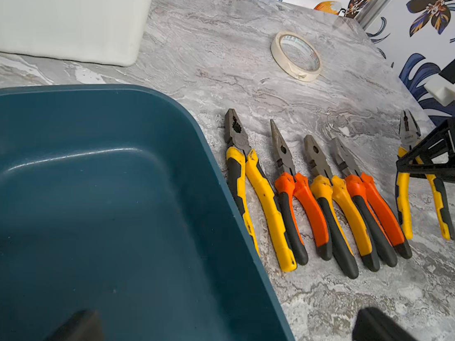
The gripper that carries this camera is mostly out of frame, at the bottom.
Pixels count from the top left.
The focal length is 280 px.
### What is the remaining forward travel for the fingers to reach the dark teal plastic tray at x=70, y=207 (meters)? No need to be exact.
Close to 0.11m.

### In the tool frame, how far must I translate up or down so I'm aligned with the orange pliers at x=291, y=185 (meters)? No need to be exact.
You'd move 0.06m down.

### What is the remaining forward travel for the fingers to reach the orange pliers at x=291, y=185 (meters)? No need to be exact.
Close to 0.20m.

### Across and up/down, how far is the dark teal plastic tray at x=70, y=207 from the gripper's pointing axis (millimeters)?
Move 120mm left and 30mm down.

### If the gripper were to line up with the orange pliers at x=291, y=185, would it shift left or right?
Right, that's it.

